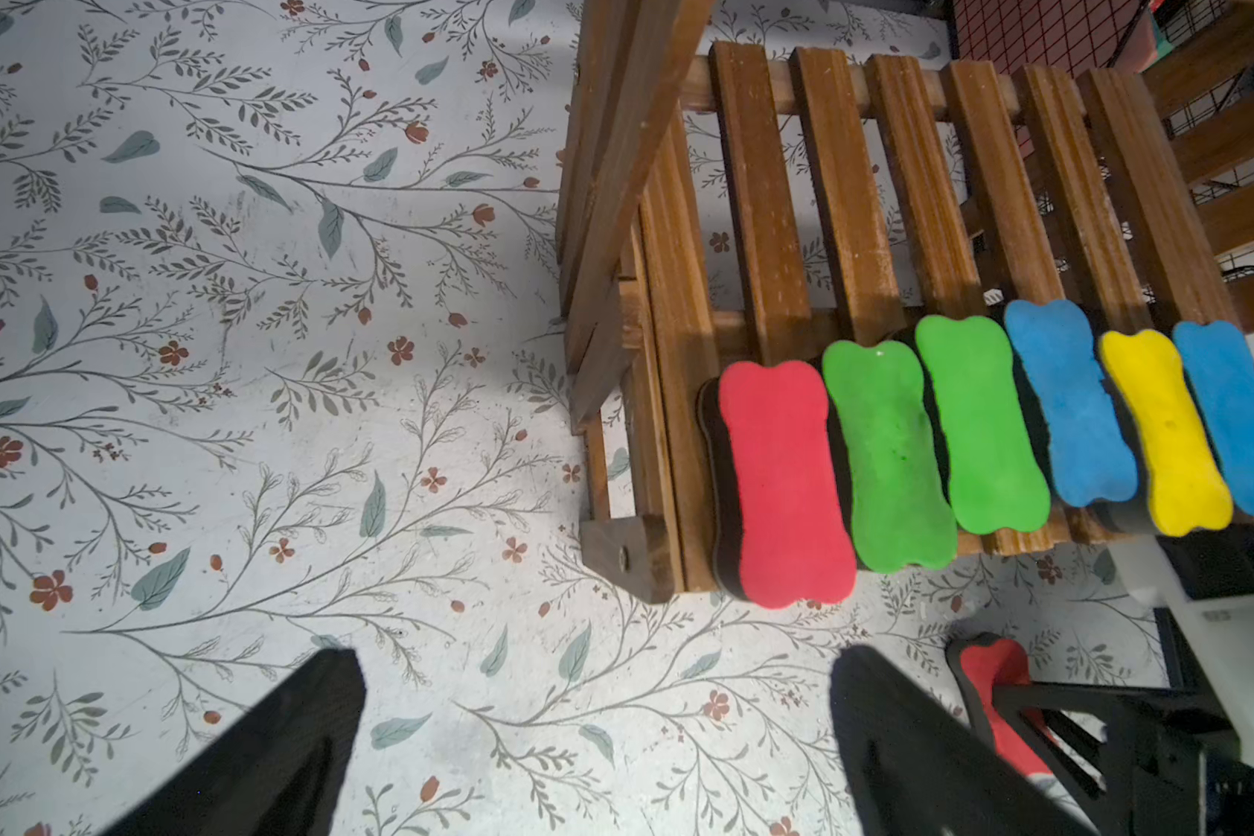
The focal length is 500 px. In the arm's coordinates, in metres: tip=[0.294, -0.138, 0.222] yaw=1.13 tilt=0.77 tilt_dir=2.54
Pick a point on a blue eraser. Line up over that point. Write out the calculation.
Blue eraser: pixel (1092, 458)
Going straight down, the gripper lands at: (533, 588)
Gap right in the picture ~ 0.181 m
Gap up in the picture ~ 0.048 m
Picture right, in the arm's axes = (cos(yaw), sin(yaw)) = (cos(1.13), sin(1.13)) = (0.427, 0.904)
Picture up, in the arm's axes = (-sin(yaw), cos(yaw)) = (-0.904, 0.427)
Move = gap right * picture right + gap up * picture up = 0.181 * (0.427, 0.904) + 0.048 * (-0.904, 0.427) = (0.034, 0.184) m
Goal = tip + move = (0.294, -0.138) + (0.034, 0.184) = (0.328, 0.046) m
Length of the move = sqrt(0.034**2 + 0.184**2) = 0.187 m
Lined up before moving (within 0.02 m)? 0.187 >= 0.02, so no
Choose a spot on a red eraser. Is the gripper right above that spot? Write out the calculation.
Red eraser: pixel (799, 558)
Going straight down, the gripper lands at: (533, 588)
Gap right in the picture ~ 0.067 m
Gap up in the picture ~ 0.018 m
Picture right, in the arm's axes = (cos(yaw), sin(yaw)) = (cos(1.13), sin(1.13)) = (0.427, 0.904)
Picture up, in the arm's axes = (-sin(yaw), cos(yaw)) = (-0.904, 0.427)
Move = gap right * picture right + gap up * picture up = 0.067 * (0.427, 0.904) + 0.018 * (-0.904, 0.427) = (0.012, 0.068) m
Goal = tip + move = (0.294, -0.138) + (0.012, 0.068) = (0.306, -0.070) m
Length of the move = sqrt(0.012**2 + 0.068**2) = 0.069 m
Lined up (within 0.02 m)? 0.069 >= 0.02, so no
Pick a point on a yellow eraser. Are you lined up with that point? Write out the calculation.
Yellow eraser: pixel (1136, 365)
Going straight down, the gripper lands at: (533, 588)
Gap right in the picture ~ 0.208 m
Gap up in the picture ~ 0.079 m
Picture right, in the arm's axes = (cos(yaw), sin(yaw)) = (cos(1.13), sin(1.13)) = (0.427, 0.904)
Picture up, in the arm's axes = (-sin(yaw), cos(yaw)) = (-0.904, 0.427)
Move = gap right * picture right + gap up * picture up = 0.208 * (0.427, 0.904) + 0.079 * (-0.904, 0.427) = (0.017, 0.222) m
Goal = tip + move = (0.294, -0.138) + (0.017, 0.222) = (0.311, 0.084) m
Length of the move = sqrt(0.017**2 + 0.222**2) = 0.223 m
Lined up (within 0.02 m)? 0.223 >= 0.02, so no
